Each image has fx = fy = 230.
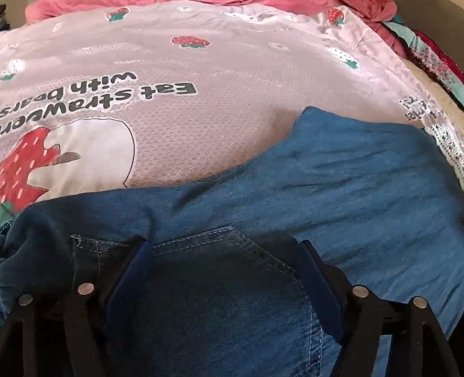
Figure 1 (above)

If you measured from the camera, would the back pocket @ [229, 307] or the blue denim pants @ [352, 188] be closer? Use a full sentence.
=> Looking at the back pocket @ [229, 307] and the blue denim pants @ [352, 188], what sits nearer the lens is the back pocket.
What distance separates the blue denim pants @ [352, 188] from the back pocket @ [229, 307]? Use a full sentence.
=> The distance of the blue denim pants @ [352, 188] from the back pocket @ [229, 307] is about 4.3 inches.
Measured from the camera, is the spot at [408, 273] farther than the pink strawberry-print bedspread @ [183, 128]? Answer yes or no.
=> No.
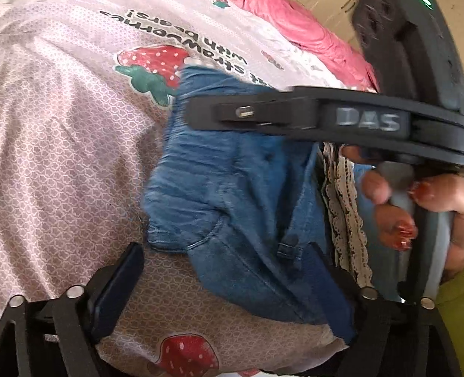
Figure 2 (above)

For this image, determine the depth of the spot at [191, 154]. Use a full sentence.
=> From the lens, the spot at [191, 154] is about 4.4 inches away.
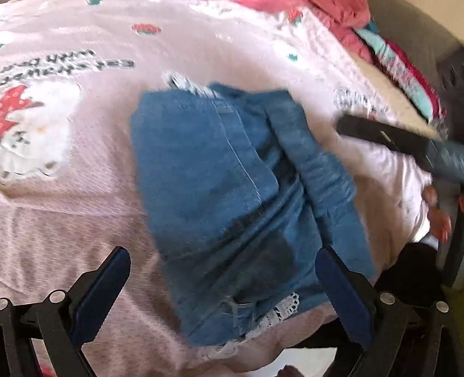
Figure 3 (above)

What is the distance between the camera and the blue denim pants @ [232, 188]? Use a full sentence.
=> The camera depth at the blue denim pants @ [232, 188] is 4.8 inches.
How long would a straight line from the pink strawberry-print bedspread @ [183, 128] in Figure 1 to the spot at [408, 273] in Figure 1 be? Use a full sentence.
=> Measured in 3D, the distance from the pink strawberry-print bedspread @ [183, 128] in Figure 1 to the spot at [408, 273] in Figure 1 is 7.7 inches.
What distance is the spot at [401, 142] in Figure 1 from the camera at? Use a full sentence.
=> As far as I can tell, the spot at [401, 142] in Figure 1 is 7.9 inches from the camera.
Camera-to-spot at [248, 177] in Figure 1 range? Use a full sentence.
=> In camera coordinates, the spot at [248, 177] in Figure 1 has a depth of 5.1 inches.
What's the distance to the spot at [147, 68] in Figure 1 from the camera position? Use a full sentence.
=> The camera is separated from the spot at [147, 68] in Figure 1 by 8.6 inches.
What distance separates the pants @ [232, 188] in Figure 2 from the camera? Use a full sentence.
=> The pants @ [232, 188] in Figure 2 has a depth from the camera of 4.4 inches.
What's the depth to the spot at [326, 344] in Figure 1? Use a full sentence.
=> From the lens, the spot at [326, 344] in Figure 1 is about 3.4 inches away.
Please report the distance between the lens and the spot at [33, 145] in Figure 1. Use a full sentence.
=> The camera depth at the spot at [33, 145] in Figure 1 is 5.4 inches.
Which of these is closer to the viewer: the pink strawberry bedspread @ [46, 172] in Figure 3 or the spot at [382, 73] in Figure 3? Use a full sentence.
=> Comparing the pink strawberry bedspread @ [46, 172] in Figure 3 and the spot at [382, 73] in Figure 3, the smaller distance from the camera belongs to the pink strawberry bedspread @ [46, 172] in Figure 3.
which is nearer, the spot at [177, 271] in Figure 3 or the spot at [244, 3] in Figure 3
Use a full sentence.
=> Of the two, the spot at [177, 271] in Figure 3 and the spot at [244, 3] in Figure 3, the one nearest the camera is the spot at [177, 271] in Figure 3.
